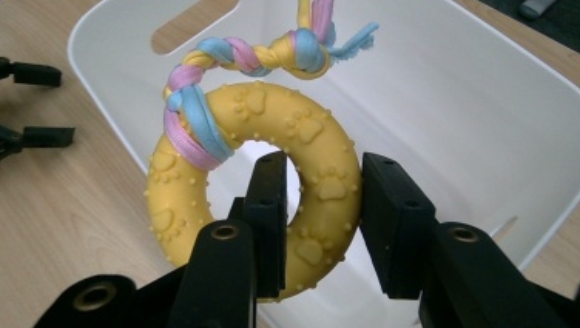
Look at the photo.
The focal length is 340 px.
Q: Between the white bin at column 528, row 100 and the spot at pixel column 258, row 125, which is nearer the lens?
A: The spot at pixel column 258, row 125.
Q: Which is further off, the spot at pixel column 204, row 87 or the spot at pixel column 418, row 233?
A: The spot at pixel column 204, row 87.
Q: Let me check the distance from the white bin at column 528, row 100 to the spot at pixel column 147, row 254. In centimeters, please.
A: 30.3 cm.
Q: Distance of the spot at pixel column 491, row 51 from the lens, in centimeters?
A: 18.0 cm.
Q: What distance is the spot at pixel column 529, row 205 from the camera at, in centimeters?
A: 17.5 cm.
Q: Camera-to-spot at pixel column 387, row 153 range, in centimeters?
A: 30.3 cm.
